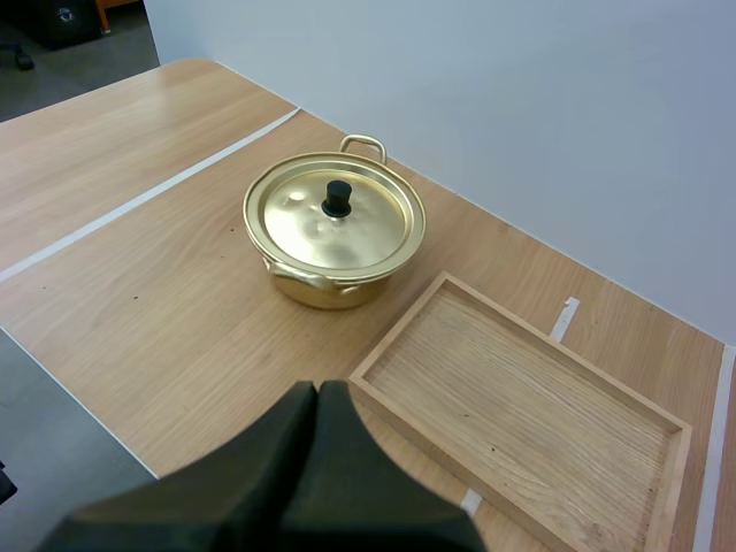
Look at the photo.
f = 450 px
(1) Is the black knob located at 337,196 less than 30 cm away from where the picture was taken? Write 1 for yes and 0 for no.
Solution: 0
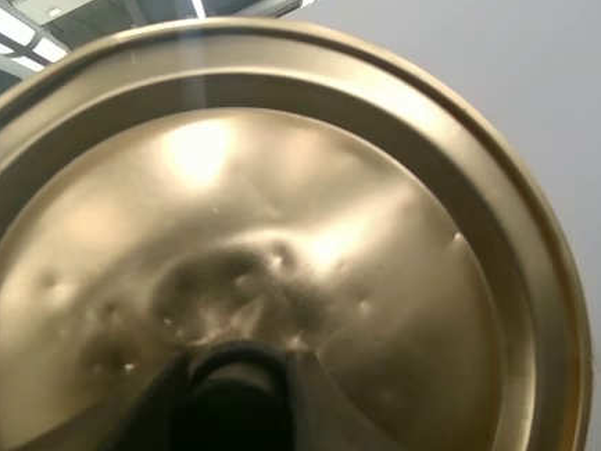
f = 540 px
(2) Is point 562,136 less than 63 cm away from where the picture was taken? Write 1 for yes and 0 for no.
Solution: 1
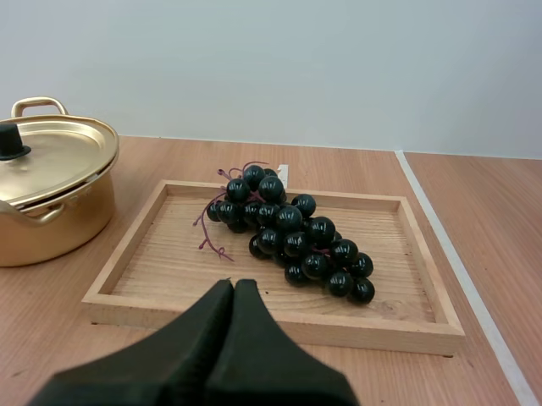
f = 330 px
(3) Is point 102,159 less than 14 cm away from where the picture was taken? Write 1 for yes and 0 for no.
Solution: 0
